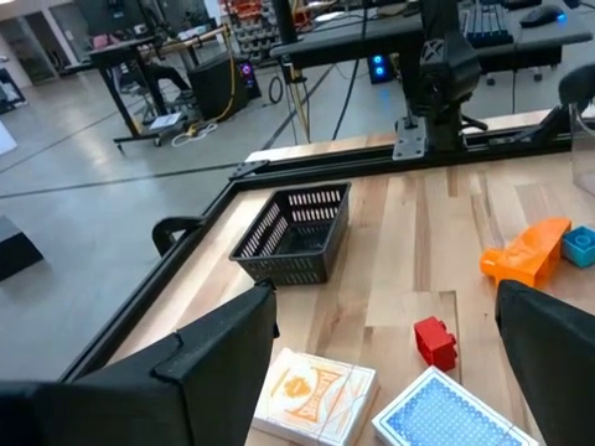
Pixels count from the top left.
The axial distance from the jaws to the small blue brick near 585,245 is 256 mm.
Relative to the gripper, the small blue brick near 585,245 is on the right.
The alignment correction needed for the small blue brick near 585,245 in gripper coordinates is 210 mm right and 92 mm down.
